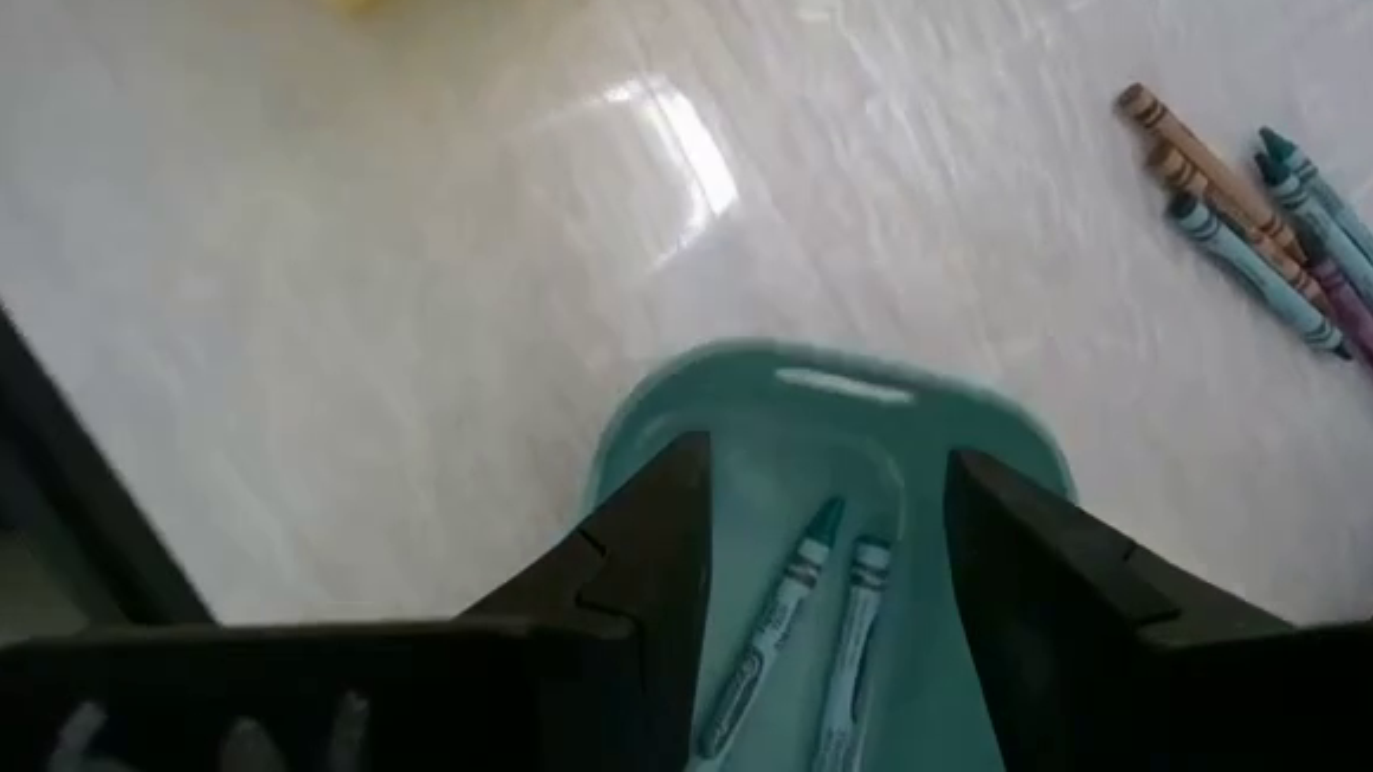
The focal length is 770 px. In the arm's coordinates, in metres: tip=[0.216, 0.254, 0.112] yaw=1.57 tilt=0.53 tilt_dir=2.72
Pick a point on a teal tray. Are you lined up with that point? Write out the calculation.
Teal tray: pixel (829, 425)
Where the gripper would land: (714, 465)
Error right in the image ≈ 0.030 m
Error up in the image ≈ 0.011 m
Image right, in the arm's axes = (cos(yaw), sin(yaw)) = (cos(1.57), sin(1.57)) = (0.001, 1.000)
Image up, in the arm's axes = (-sin(yaw), cos(yaw)) = (-1.000, 0.001)
Move = error right × image right + error up × image up = 0.030 × (0.001, 1.000) + 0.011 × (-1.000, 0.001) = (-0.011, 0.030) m
New position = tip + move = (0.216, 0.254) + (-0.011, 0.030) = (0.205, 0.284) m
Distance to move = √((-0.011)² + 0.030²) = 0.032 m
Lined up (within 0.02 m)? 0.032 ≥ 0.02, so no
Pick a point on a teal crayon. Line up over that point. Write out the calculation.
Teal crayon: pixel (1286, 155)
Where the gripper would land: (714, 465)
Error right in the image ≈ 0.204 m
Error up in the image ≈ 0.107 m
Image right, in the arm's axes = (cos(yaw), sin(yaw)) = (cos(1.57), sin(1.57)) = (0.001, 1.000)
Image up, in the arm's axes = (-sin(yaw), cos(yaw)) = (-1.000, 0.001)
Move = error right × image right + error up × image up = 0.204 × (0.001, 1.000) + 0.107 × (-1.000, 0.001) = (-0.107, 0.204) m
New position = tip + move = (0.216, 0.254) + (-0.107, 0.204) = (0.109, 0.458) m
Distance to move = √((-0.107)² + 0.204²) = 0.230 m
Lined up to begin with (within 0.02 m)? 0.230 ≥ 0.02, so no
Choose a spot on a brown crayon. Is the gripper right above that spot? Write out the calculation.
Brown crayon: pixel (1139, 100)
Where the gripper would land: (714, 465)
Error right in the image ≈ 0.138 m
Error up in the image ≈ 0.117 m
Image right, in the arm's axes = (cos(yaw), sin(yaw)) = (cos(1.57), sin(1.57)) = (0.001, 1.000)
Image up, in the arm's axes = (-sin(yaw), cos(yaw)) = (-1.000, 0.001)
Move = error right × image right + error up × image up = 0.138 × (0.001, 1.000) + 0.117 × (-1.000, 0.001) = (-0.117, 0.138) m
New position = tip + move = (0.216, 0.254) + (-0.117, 0.138) = (0.099, 0.392) m
Distance to move = √((-0.117)² + 0.138²) = 0.181 m
Lined up (within 0.02 m)? 0.181 ≥ 0.02, so no
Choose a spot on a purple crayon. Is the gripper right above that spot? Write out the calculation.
Purple crayon: pixel (1359, 325)
Where the gripper would land: (714, 465)
Error right in the image ≈ 0.238 m
Error up in the image ≈ 0.049 m
Image right, in the arm's axes = (cos(yaw), sin(yaw)) = (cos(1.57), sin(1.57)) = (0.001, 1.000)
Image up, in the arm's axes = (-sin(yaw), cos(yaw)) = (-1.000, 0.001)
Move = error right × image right + error up × image up = 0.238 × (0.001, 1.000) + 0.049 × (-1.000, 0.001) = (-0.049, 0.238) m
New position = tip + move = (0.216, 0.254) + (-0.049, 0.238) = (0.167, 0.492) m
Distance to move = √((-0.049)² + 0.238²) = 0.243 m
Lined up (within 0.02 m)? 0.243 ≥ 0.02, so no
